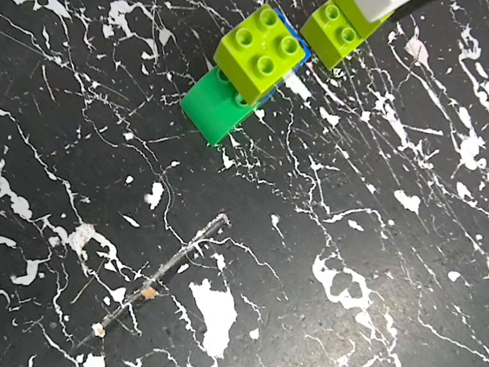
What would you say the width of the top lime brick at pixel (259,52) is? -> 3.7 centimetres
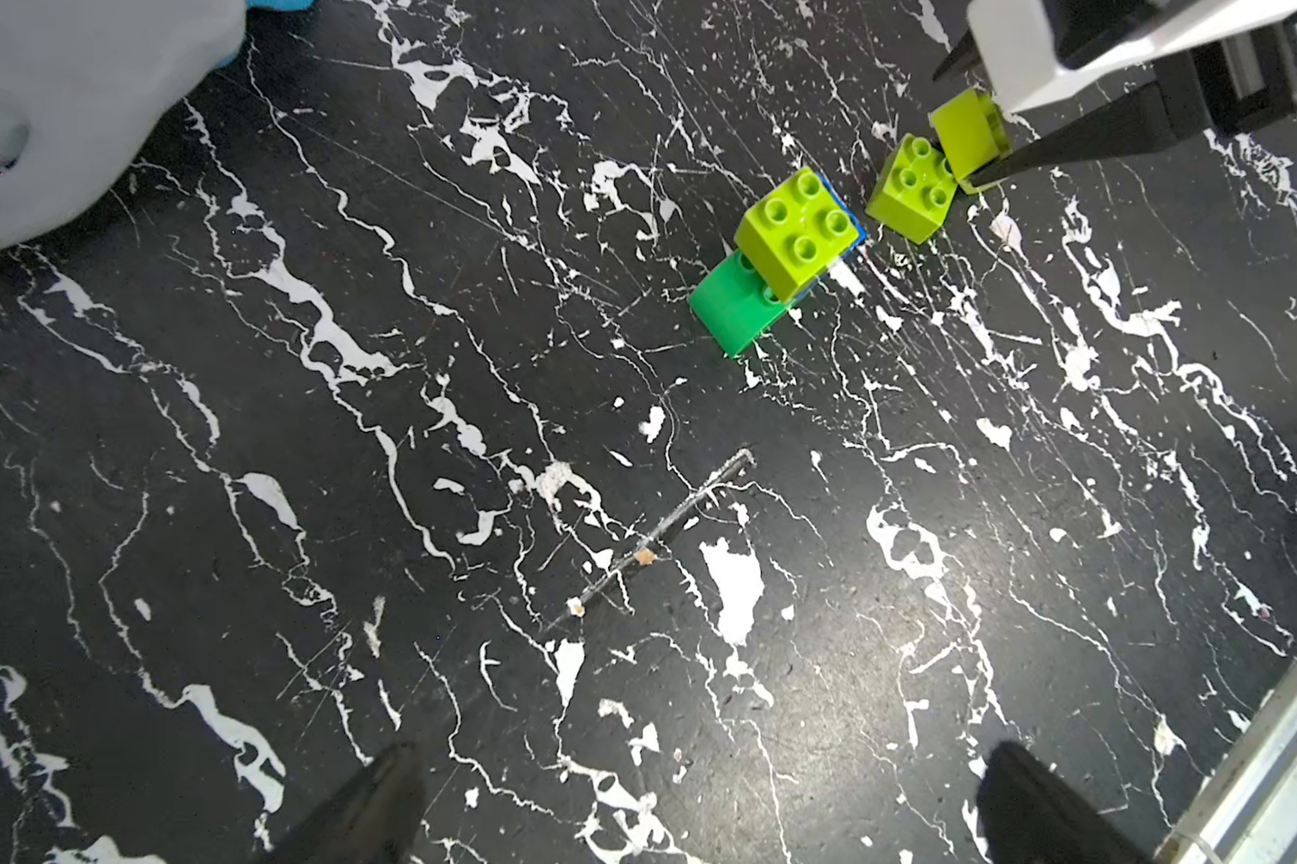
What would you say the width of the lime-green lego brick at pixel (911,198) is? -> 3.4 centimetres
